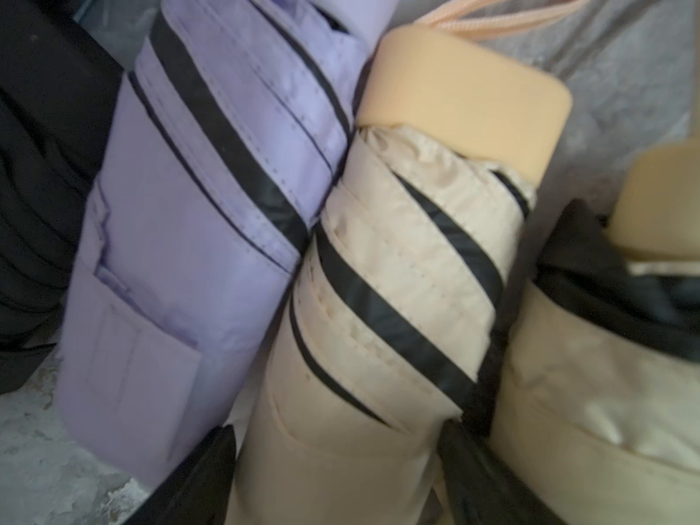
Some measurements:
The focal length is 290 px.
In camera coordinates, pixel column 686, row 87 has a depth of 0.09 meters.
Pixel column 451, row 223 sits 0.07 meters from the camera.
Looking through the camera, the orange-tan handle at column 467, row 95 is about 0.07 meters away.
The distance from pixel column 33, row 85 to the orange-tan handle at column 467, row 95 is 0.12 meters.
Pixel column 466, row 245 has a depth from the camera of 0.07 meters.
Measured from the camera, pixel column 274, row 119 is 0.07 meters away.
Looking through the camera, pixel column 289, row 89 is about 0.07 meters away.
